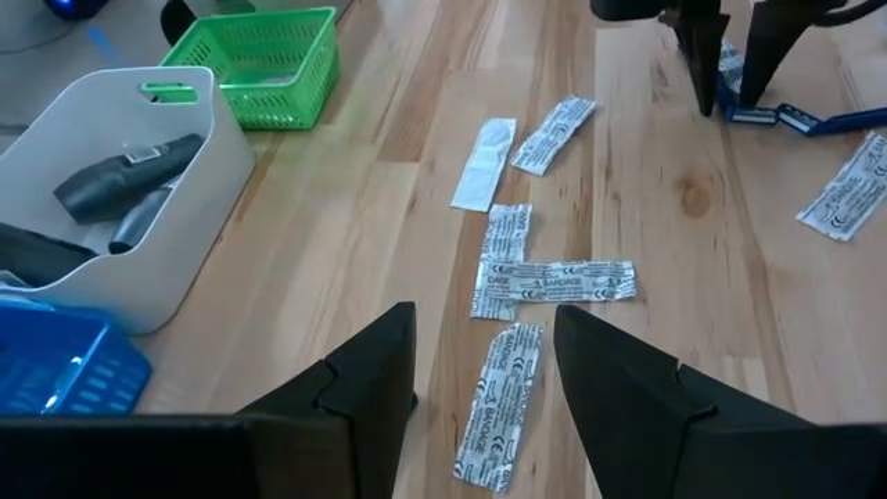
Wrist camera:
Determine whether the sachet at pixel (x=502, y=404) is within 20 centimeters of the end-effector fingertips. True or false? True
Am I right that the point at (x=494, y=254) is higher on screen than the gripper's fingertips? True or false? True
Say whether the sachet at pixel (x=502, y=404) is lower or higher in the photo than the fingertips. Lower
